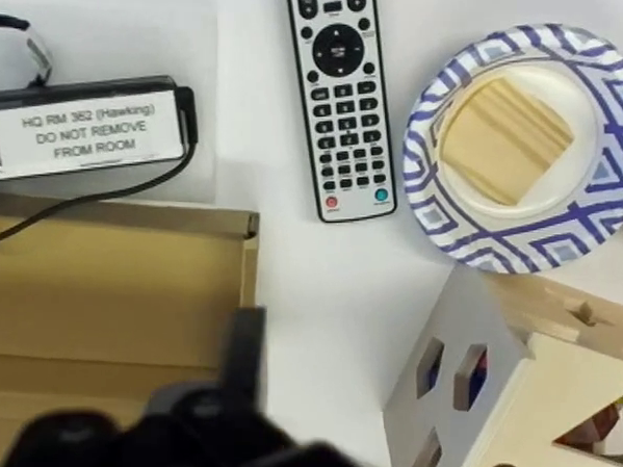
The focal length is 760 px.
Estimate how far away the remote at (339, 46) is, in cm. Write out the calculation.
Real size ≈ 5.0 cm
Edges: (295, 53), (380, 41)
Size in the image = √((380 - 295)² + (53 - 41)²) = 86 px
Distance = focal length · real size / size in the image = 760 · 5.0 / 86 = 44.2 cm
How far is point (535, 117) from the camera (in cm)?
47.8
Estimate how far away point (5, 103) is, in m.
0.399
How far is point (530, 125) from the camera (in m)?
0.480
